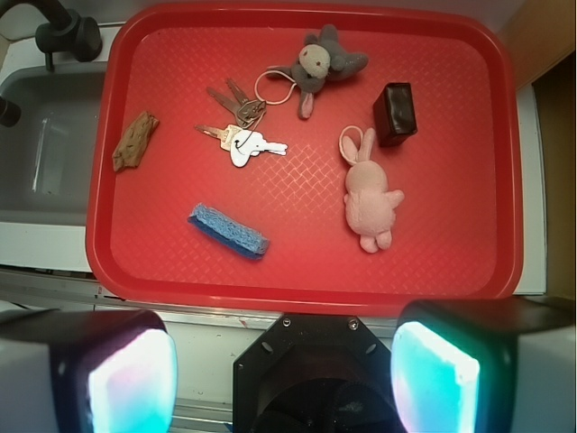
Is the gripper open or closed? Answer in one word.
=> Open
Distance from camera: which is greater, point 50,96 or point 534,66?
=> point 50,96
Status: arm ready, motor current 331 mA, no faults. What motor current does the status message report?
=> The reported motor current is 331 mA.
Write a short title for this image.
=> Small items on a tray
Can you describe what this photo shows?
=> A red tray sits beside a grey sink with a dark tap, holding a pink bunny toy, a grey plush toy, a bunch of keys, a blue sponge-like strip, a dark block and a brown chunk. At the bottom of the view are two dark gripper fingers with glowing pale tips.
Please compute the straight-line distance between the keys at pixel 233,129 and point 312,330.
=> around 7.9 in
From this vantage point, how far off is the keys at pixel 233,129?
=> around 11.3 in
